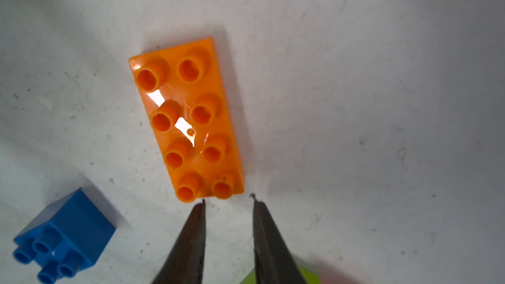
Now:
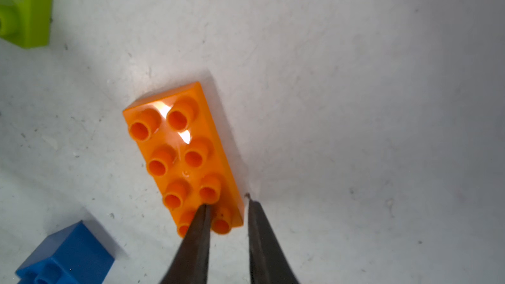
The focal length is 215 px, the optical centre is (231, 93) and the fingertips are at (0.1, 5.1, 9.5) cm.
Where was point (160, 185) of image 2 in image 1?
[161, 143]
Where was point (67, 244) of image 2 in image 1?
[65, 211]
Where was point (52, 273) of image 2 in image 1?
[51, 238]
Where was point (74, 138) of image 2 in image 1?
[69, 96]
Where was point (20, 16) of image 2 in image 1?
out of view
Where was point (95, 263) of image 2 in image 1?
[96, 233]
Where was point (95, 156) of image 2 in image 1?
[91, 116]
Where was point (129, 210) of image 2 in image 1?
[129, 174]
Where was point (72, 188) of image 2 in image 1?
[69, 152]
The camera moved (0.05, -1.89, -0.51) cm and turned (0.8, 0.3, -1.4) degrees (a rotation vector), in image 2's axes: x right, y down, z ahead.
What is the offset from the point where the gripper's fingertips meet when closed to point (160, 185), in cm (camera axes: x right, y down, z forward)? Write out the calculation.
In image 1: (161, 143)
Lens distortion: small, but non-square pixels can throw off triangulation
Estimated depth ≈ 9.3 cm
Right of the camera ≈ -3.1 cm
Down from the camera ≈ 3.7 cm
From the fingertips = (right, down, depth) - fingertips = (-3.1, 3.7, 9.3) - (0.1, 5.1, 9.5) = (-3.2, -1.4, -0.2) cm
Between the fingers? maybe
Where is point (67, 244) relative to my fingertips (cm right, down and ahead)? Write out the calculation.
In image 1: (65, 211)
Lens distortion: small
With the camera's turn undone = (65, 211) rotated by (-0.8, -0.3, 1.4) degrees = (59, 211)
Parallax in y = 211 - 244 = -33 px
Pixels from centre = 211 - 93 = 118 px
Depth = (focal length × move down - pixels from centre × move ahead) / parallax = (215 × (-1.89) - 118 × (-0.51)) / (-33) = (-406.35 - (-60.18)) / (-33) = -346.17 / (-33) = 10.5 cm
Right of the camera ≈ -8.1 cm
Down from the camera ≈ 6.9 cm
From the fingertips = (right, down, depth) - fingertips = (-8.1, 6.9, 10.5) - (0.1, 5.1, 9.5) = (-8.2, 1.8, 1.0) cm
Between the fingers? no
